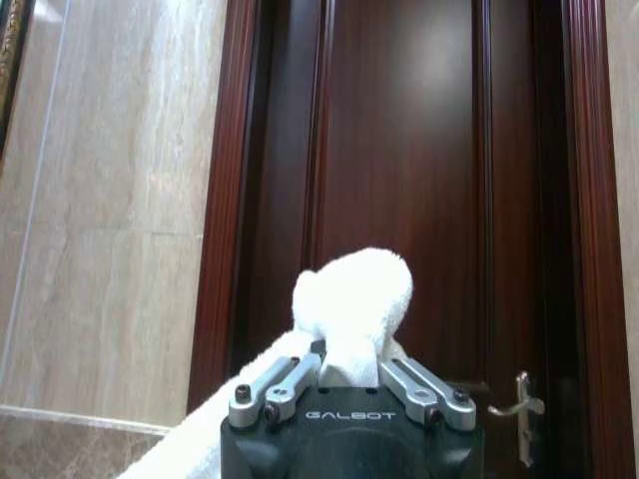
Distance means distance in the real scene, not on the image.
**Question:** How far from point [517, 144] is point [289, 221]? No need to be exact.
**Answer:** 22 in

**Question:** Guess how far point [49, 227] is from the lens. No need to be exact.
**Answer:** 28 in

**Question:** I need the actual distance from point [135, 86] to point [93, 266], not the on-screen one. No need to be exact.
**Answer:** 13 in

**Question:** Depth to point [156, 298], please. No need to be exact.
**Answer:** 27 in

